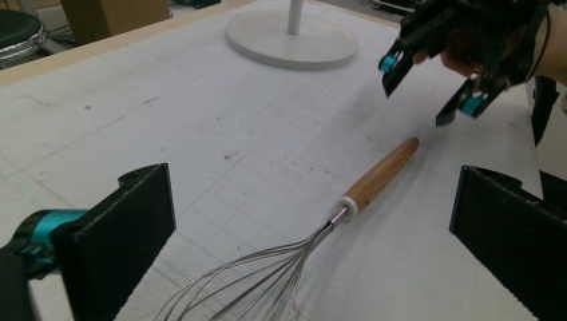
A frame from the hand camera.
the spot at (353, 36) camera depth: 48 centimetres
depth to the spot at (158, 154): 25 centimetres
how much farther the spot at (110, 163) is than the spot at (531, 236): 17 centimetres
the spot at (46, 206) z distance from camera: 20 centimetres
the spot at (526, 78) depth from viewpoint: 23 centimetres
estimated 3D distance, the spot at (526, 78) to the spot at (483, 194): 22 centimetres
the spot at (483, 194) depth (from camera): 8 centimetres
